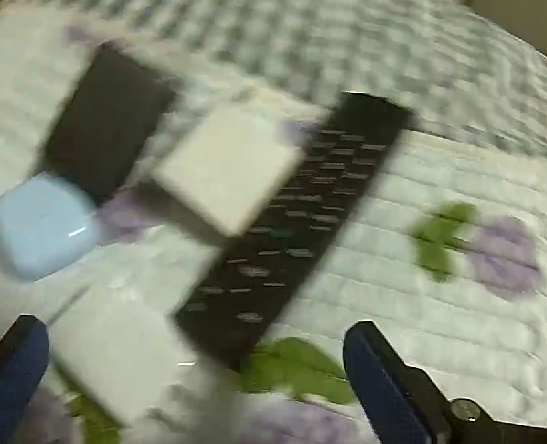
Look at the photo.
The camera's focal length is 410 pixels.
**I'd like the distance from the camera to the point at <251, 381>. I need it in m. Roughly is fine.**
About 0.16 m

**How much farther from the camera is the remote at <291, 221> than the point at <205, 395>? I need it in m. Roughly is fine.**
About 0.03 m

**What depth does the camera see the white plug charger at <118, 361> at? I need it in m. Roughly is fine.**
About 0.15 m

**From the camera's viewpoint, is the point at <222, 367> closer in than the point at <392, 430>? (yes/no)**
No

**What depth would a depth sensor at the camera report for the point at <163, 367>? I need it in m. Roughly is fine.**
About 0.15 m

**Estimate depth: the point at <264, 441>. I need it in m. Roughly is fine.**
About 0.14 m

**Camera distance of the point at <534, 331>? I need it in m. Roughly is fine.**
About 0.16 m

